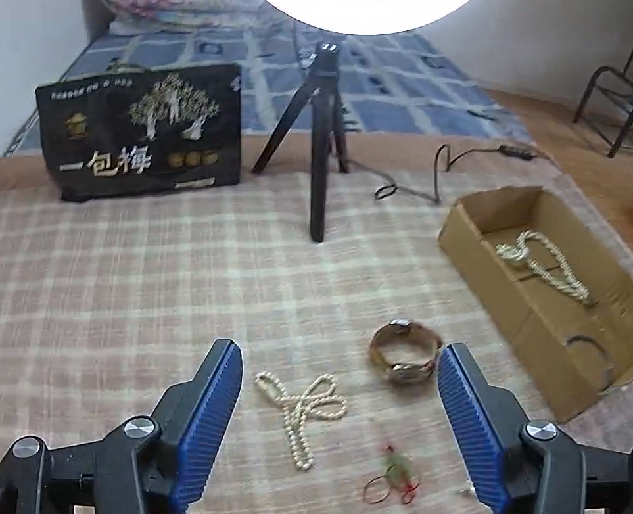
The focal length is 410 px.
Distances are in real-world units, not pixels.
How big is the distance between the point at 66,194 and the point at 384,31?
40.7 centimetres

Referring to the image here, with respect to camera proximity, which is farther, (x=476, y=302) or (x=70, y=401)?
(x=476, y=302)

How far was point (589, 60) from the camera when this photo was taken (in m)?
1.684

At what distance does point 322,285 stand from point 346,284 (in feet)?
0.077

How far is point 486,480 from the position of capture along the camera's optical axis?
0.233ft

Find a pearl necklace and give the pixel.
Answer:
(299, 412)

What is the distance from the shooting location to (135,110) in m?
0.389

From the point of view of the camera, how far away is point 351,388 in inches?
12.78

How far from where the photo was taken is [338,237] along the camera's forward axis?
0.444m

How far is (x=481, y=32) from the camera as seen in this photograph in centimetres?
156.1

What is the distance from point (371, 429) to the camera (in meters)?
0.300

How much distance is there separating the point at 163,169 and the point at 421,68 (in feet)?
2.550

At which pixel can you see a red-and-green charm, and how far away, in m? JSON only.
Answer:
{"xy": [392, 480], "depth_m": 0.270}

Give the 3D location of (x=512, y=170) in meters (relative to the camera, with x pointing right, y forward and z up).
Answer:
(0.319, 0.599, 0.141)

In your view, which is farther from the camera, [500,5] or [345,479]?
[500,5]

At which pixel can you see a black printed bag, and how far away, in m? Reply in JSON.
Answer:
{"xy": [139, 131], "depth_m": 0.404}

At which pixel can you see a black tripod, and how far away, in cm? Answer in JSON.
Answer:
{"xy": [323, 146], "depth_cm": 40.8}

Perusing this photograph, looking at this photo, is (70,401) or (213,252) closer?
(70,401)

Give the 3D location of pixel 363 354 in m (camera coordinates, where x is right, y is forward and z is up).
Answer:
(0.041, 0.349, -0.086)

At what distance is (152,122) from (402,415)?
0.385m

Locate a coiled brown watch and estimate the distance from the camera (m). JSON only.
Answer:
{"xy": [405, 358], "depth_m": 0.350}

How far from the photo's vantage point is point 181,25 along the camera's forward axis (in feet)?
3.007
